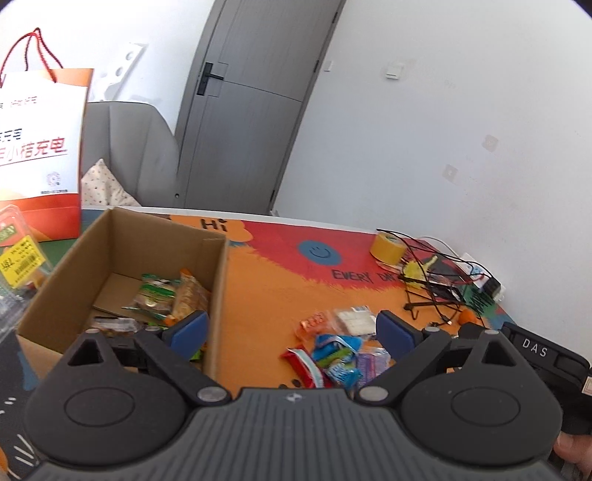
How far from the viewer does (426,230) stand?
0.952 metres

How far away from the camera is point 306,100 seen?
5.936 feet

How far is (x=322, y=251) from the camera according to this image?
0.568 m

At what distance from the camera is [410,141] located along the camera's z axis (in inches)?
40.15

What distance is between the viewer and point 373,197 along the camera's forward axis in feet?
4.004

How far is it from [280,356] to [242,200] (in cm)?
189.2

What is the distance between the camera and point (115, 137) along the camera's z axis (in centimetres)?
70.4

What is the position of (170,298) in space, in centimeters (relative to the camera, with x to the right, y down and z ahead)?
(-13.7, 5.7, 28.4)

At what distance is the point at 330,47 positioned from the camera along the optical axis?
1.564 m

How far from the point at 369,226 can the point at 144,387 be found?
1.254 metres

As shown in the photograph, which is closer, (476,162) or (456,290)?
(456,290)

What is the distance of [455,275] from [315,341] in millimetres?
577

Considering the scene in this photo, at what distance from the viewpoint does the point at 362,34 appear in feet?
4.140

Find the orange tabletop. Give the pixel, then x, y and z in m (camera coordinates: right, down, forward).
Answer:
(266,296), at (-0.038, 0.070, 0.396)

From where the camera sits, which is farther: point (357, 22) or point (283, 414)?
point (357, 22)

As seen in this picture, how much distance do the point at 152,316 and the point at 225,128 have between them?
1.742 m

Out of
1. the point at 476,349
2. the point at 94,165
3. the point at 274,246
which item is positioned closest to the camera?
the point at 476,349

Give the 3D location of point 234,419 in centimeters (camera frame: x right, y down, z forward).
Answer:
(-1.3, 3.7, 5.0)
